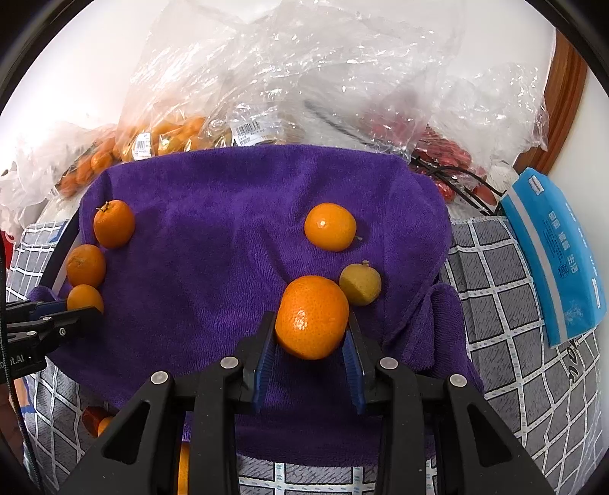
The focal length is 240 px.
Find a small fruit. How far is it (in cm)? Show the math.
Position in the image: (360, 285)
Endpoints: (350, 264), (372, 302)
Apparent size = √((372 − 350)² + (302 − 264)²) = 44 px
Real size ≈ 2.5 cm
Depth = focal length × real size / apparent size = 240 × 2.5 / 44 = 13.6 cm
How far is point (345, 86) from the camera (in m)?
0.150
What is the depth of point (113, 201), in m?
0.146
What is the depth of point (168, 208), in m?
0.186
